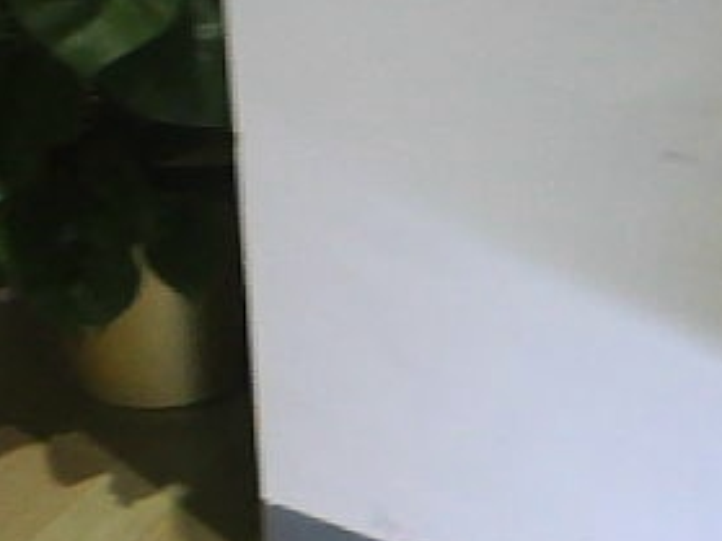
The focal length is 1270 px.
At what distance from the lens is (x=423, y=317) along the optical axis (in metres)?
1.261

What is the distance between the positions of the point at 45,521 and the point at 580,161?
2.982 ft

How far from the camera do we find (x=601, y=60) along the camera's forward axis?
1057 mm

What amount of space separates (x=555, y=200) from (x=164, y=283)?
660 mm

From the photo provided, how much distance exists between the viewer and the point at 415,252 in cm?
123.0

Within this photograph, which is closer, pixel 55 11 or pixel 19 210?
pixel 55 11

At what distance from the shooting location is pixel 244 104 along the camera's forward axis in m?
1.259

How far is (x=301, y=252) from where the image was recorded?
130.2cm

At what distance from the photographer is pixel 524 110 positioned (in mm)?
1112

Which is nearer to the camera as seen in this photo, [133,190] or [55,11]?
[55,11]

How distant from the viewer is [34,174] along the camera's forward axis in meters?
1.500

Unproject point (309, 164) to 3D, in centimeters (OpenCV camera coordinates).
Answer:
(-5.0, -10.3, 124.8)

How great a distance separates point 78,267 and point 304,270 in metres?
0.420

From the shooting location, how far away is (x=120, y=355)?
180.2cm

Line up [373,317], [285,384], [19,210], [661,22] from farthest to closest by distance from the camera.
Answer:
1. [19,210]
2. [285,384]
3. [373,317]
4. [661,22]

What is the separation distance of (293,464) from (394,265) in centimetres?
31.5

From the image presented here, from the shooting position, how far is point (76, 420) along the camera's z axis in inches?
72.96

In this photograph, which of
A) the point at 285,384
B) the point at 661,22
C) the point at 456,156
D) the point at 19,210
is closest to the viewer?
the point at 661,22

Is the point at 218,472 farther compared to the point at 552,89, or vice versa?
the point at 218,472

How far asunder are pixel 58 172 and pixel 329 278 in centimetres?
44.3

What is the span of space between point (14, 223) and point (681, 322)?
31.47 inches

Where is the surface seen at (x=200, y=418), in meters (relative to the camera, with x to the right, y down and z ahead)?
(-0.232, 0.215, 1.849)

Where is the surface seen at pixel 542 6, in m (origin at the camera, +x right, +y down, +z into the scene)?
(0.149, -0.217, 1.064)
